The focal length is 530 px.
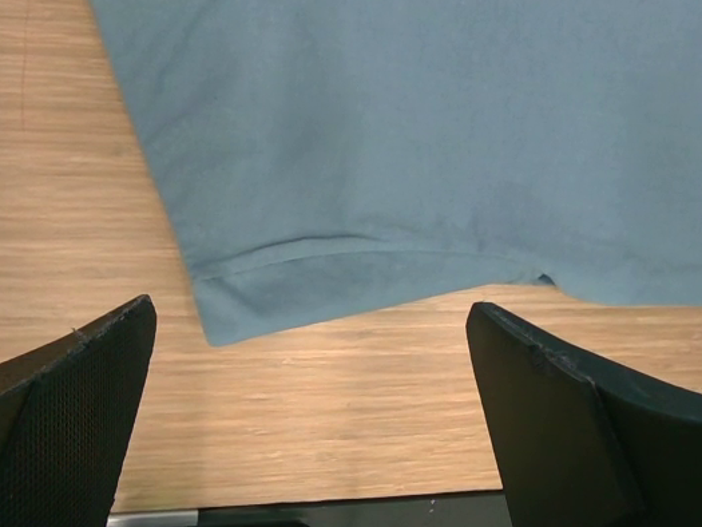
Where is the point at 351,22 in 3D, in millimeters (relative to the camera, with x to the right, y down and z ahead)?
(0, -135, 288)

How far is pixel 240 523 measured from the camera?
0.339m

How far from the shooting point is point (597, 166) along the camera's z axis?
0.332m

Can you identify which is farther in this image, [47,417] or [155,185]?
[155,185]

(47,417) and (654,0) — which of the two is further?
(654,0)

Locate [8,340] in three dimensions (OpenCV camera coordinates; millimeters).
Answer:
(-194, 44, 288)

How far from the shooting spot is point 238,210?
296mm

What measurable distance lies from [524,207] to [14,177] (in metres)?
0.295

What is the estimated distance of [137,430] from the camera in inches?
12.35

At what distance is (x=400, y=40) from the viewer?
0.967ft

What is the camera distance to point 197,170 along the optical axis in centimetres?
28.8

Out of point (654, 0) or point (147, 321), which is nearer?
point (147, 321)

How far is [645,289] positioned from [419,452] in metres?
0.185

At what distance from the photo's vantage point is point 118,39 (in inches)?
10.50

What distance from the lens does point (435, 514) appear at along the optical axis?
1.188 feet

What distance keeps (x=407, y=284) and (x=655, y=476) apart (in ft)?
0.829

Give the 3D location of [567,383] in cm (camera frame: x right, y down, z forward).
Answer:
(3.8, 2.1, 9.4)

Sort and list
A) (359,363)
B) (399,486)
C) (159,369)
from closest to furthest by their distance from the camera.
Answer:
(159,369) < (359,363) < (399,486)

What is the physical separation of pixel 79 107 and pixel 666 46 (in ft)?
1.142

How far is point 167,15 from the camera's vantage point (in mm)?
269

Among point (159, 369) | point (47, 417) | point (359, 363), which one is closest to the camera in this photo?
point (47, 417)

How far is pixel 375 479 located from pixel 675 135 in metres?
0.294

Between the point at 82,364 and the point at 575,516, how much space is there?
0.094 m
